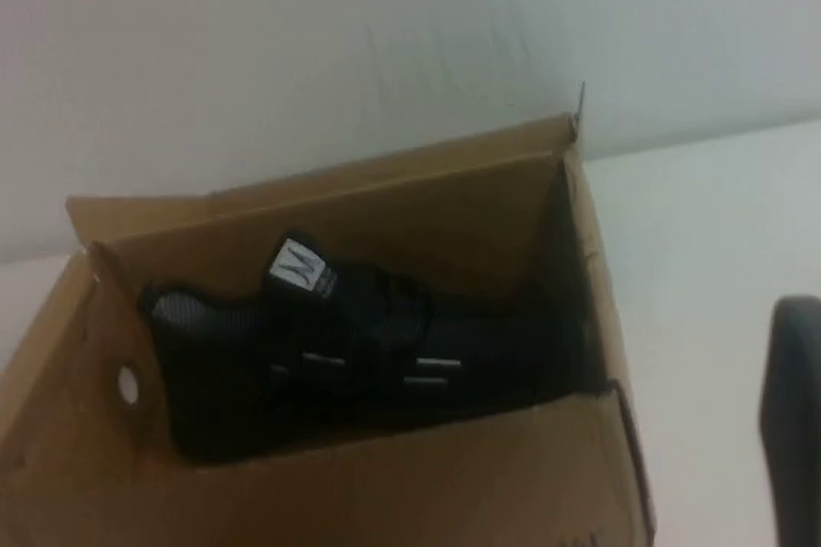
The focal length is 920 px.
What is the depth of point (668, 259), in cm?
64.8
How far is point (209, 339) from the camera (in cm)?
54.7
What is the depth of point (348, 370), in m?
0.529
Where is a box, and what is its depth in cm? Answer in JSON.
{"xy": [484, 213], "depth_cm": 58.3}
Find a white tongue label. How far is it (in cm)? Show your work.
Position in the image: (297, 264)
Edges: (277, 255), (320, 276)
Apparent span = sqrt((320 - 277)^2 + (276 - 255)^2) = 48 px
Real span ≈ 2.8 cm
Depth = focal length * real span / apparent span = 920 * 2.8 / 48 = 53.7 cm
